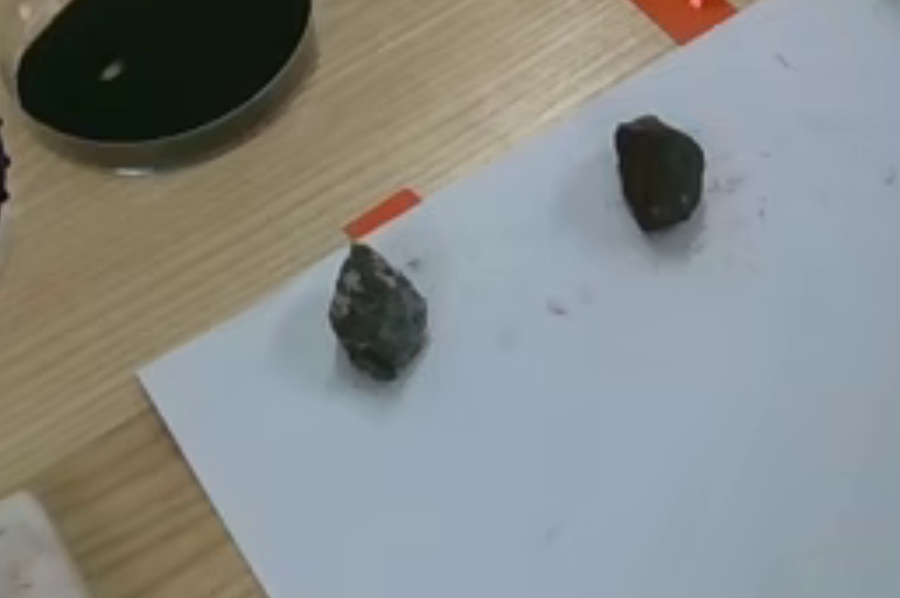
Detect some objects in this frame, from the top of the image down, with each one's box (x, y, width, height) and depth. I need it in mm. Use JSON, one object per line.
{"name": "dark rock", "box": [613, 115, 91, 119], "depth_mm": 320}
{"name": "dark rock", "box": [329, 245, 98, 136], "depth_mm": 304}

